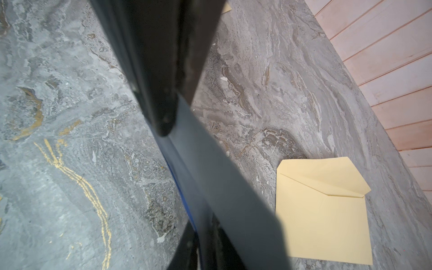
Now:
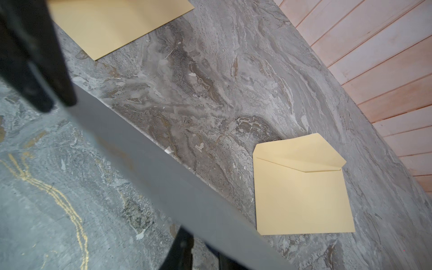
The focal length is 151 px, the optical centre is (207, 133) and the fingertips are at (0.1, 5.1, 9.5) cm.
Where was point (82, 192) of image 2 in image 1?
[109, 187]
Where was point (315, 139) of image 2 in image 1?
[343, 163]
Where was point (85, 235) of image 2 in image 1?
[109, 231]
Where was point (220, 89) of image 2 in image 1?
[250, 98]
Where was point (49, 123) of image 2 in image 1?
[84, 112]
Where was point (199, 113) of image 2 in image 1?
[227, 119]
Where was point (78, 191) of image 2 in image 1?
[106, 186]
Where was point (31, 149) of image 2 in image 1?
[65, 137]
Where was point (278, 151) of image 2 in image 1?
[303, 170]
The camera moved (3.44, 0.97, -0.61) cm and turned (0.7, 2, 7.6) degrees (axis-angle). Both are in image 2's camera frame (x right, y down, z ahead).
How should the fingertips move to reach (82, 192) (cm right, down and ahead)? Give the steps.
Same point in image 1: (109, 187)
Lens distortion: small
Without the rotation = (109, 187) rotated by (-0.7, -2, -7.6) degrees = (109, 204)
Disparity in x = 109 − 82 = 27 px
Pixels from centre = 109 − 207 = -98 px
Depth = (focal length × move right − pixels from centre × move ahead) ÷ disparity = (151 × 3.44 − (-98) × (-0.61)) ÷ 27 = (519.44 − 59.78) ÷ 27 = 459.66 ÷ 27 = 17.0 cm
Right of the camera ≈ -14.1 cm
Down from the camera ≈ 6.2 cm
From the fingertips = (right, down, depth) − fingertips = (-14.1, 6.2, 17.0) − (0.1, 5.1, 9.5) = (-14.2, 1.1, 7.5) cm
Between the fingers? no
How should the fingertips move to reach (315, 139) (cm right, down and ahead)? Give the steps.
Same point in image 1: (343, 163)
Lens distortion: small
Without the rotation = (343, 163) rotated by (-0.7, -2, -7.6) degrees = (337, 147)
Disparity in x = 337 − 315 = 22 px
Pixels from centre = 337 − 207 = 130 px
Depth = (focal length × move right − pixels from centre × move ahead) ÷ disparity = (151 × 3.44 − 130 × (-0.61)) ÷ 22 = (519.44 − (-79.3)) ÷ 22 = 598.74 ÷ 22 = 27.2 cm
Right of the camera = (x − centre x) × depth ÷ focal length = (315 − 207) × 27.2 ÷ 151 = 19.5 cm
Down from the camera = (y − centre y) × depth ÷ focal length = (139 − 133) × 27.2 ÷ 151 = 1.1 cm
From the fingertips = (right, down, depth) − fingertips = (19.5, 1.1, 27.2) − (0.1, 5.1, 9.5) = (19.4, -4.0, 17.7) cm
Between the fingers? no
